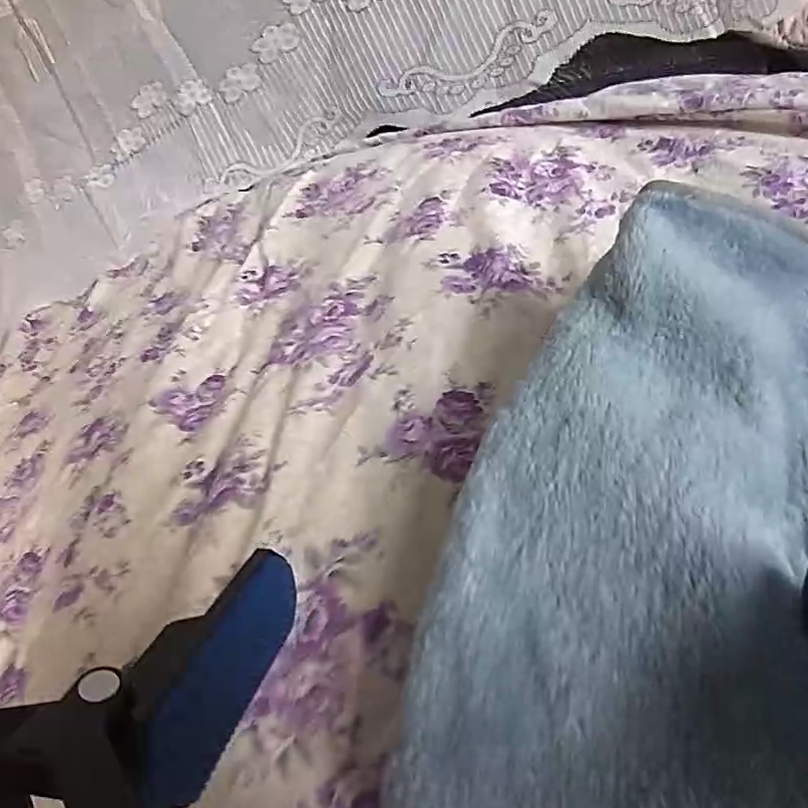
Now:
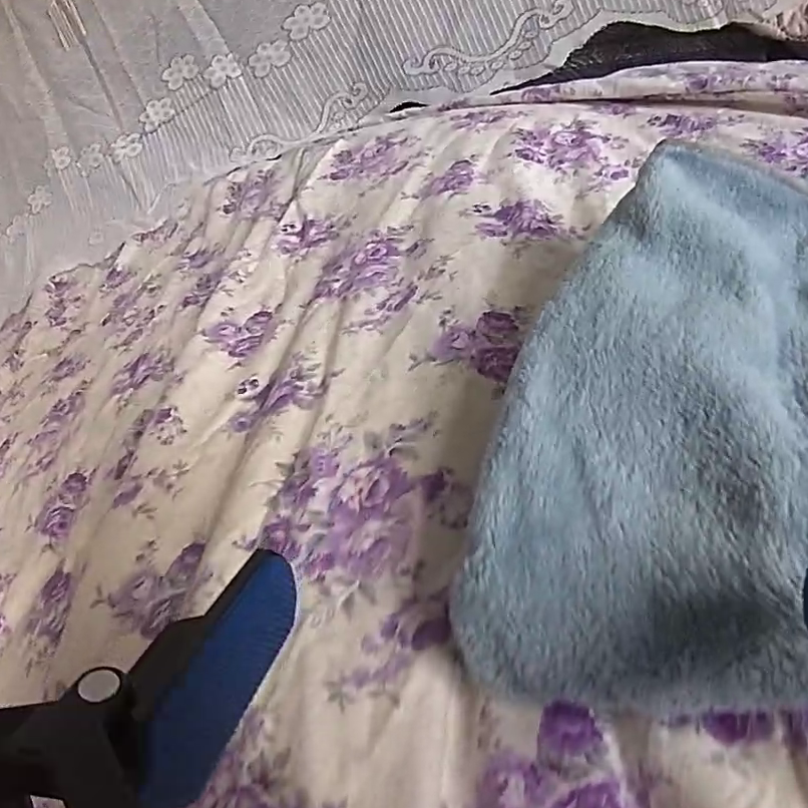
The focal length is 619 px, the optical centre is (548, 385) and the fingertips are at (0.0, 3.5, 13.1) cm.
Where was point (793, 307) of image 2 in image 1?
[804, 396]
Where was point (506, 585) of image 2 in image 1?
[450, 757]
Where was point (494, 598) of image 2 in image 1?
[436, 772]
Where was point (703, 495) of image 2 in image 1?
[681, 686]
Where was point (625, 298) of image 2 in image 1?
[596, 403]
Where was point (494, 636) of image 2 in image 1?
out of view
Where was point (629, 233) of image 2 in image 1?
[604, 310]
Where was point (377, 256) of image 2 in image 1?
[334, 315]
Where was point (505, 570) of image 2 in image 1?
[449, 738]
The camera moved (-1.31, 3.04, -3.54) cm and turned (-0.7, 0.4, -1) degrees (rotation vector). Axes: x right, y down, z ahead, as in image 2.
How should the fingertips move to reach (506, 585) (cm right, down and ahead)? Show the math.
In image 1: (450, 757)
Lens distortion: too large to triangulate
Depth ≈ 14.1 cm
Right of the camera ≈ -1.0 cm
Down from the camera ≈ 4.8 cm
From the fingertips = (right, down, depth) - fingertips = (-1.0, 4.8, 14.1) - (0.0, 3.5, 13.1) = (-1.0, 1.3, 1.0) cm
Would closing now pinch that exact spot? maybe
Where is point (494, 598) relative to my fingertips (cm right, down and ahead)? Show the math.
In image 1: (436, 772)
Lens distortion: too large to triangulate
Depth ≈ 14.1 cm
Right of the camera ≈ -1.3 cm
Down from the camera ≈ 5.1 cm
From the fingertips = (right, down, depth) - fingertips = (-1.3, 5.1, 14.1) - (0.0, 3.5, 13.1) = (-1.3, 1.6, 1.0) cm
Would closing now pinch that exact spot? no
